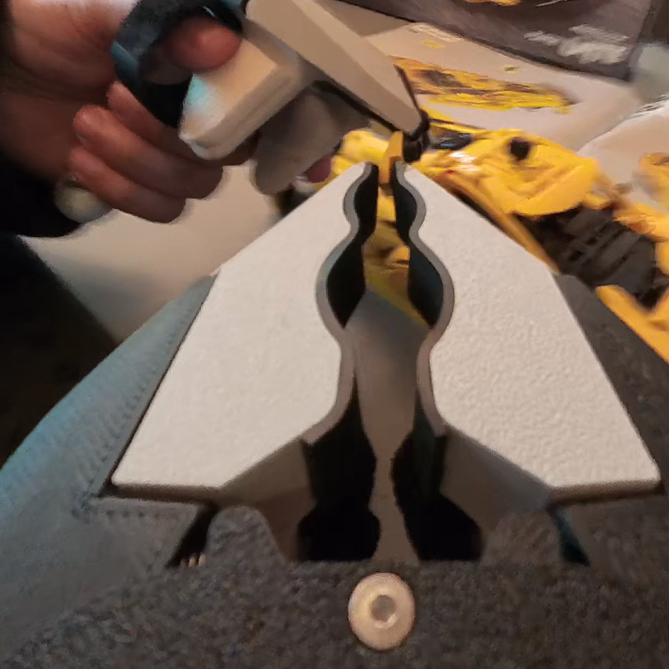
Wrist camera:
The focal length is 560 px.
Operator: What's the distance to the point at (44,522) from the camera position in mm? Tell me briefly.
Robot: About 69 millimeters.
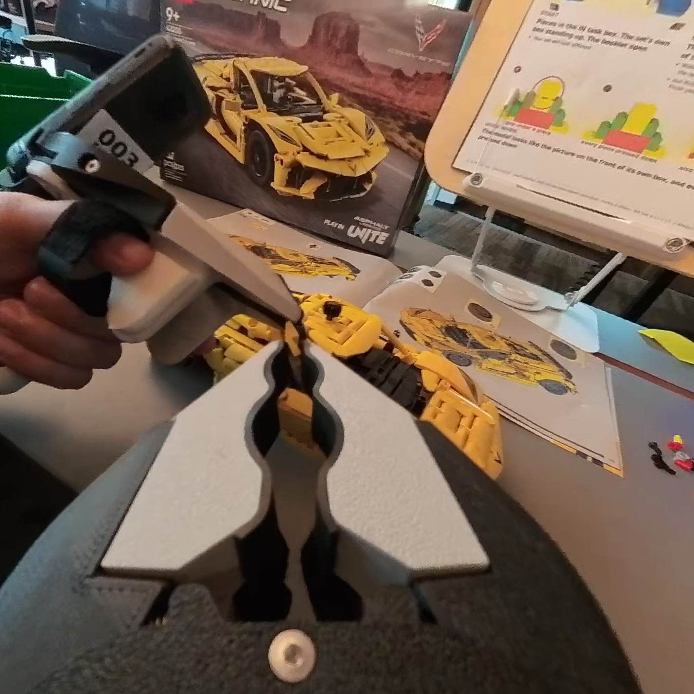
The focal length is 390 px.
Operator: What's the distance to the point at (575,182) from the camera position in mm? Tell me briefly.
Robot: About 445 millimeters.
